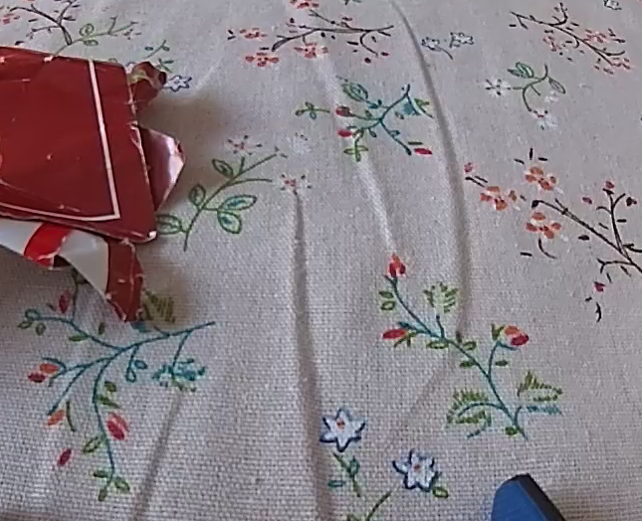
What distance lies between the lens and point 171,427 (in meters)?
0.12

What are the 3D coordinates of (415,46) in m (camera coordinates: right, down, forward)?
(0.036, -0.080, 0.219)

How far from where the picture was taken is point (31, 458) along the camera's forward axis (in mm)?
110

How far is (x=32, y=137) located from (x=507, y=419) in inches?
5.36

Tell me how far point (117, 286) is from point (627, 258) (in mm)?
138

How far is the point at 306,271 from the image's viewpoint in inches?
5.82

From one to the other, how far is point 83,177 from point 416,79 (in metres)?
0.12

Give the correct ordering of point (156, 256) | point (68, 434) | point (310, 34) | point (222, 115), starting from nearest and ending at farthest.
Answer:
1. point (68, 434)
2. point (156, 256)
3. point (222, 115)
4. point (310, 34)

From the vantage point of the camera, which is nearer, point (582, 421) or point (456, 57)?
point (582, 421)

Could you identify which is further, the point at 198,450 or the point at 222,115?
the point at 222,115

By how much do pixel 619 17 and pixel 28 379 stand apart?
29.2 cm

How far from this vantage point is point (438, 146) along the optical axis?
0.600ft

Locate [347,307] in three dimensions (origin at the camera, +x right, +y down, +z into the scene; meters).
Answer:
(0.006, 0.011, 0.142)

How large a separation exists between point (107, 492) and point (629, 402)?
12.1cm

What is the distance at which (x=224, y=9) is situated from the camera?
0.23 m

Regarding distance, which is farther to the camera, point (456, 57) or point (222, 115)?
point (456, 57)

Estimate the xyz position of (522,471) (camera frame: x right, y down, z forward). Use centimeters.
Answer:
(4.4, 4.3, 12.1)

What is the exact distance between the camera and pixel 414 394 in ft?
0.43

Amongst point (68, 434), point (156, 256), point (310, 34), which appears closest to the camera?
point (68, 434)

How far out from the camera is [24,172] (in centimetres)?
14.2

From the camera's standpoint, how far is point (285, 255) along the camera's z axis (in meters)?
0.15

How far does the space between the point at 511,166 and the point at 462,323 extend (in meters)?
0.06

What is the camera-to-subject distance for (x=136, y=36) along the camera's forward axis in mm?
209
